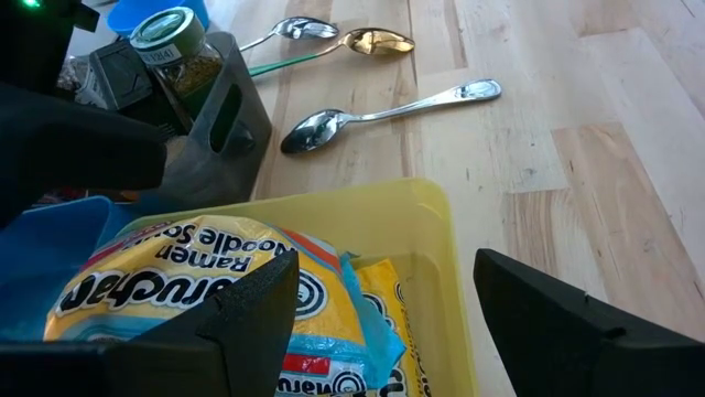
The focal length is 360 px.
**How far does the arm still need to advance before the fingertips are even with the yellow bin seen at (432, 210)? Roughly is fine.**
Along where the gripper points, the separation between its tips and the yellow bin seen at (432, 210) is 7 cm.

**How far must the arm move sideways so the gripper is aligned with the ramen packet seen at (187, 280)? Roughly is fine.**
In the left-right direction, the ramen packet seen at (187, 280) is displaced from the claw by 7 cm to the left.

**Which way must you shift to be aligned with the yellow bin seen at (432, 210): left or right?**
To line up with the yellow bin seen at (432, 210), the gripper must shift right.

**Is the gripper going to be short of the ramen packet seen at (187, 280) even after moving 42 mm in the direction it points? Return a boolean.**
False

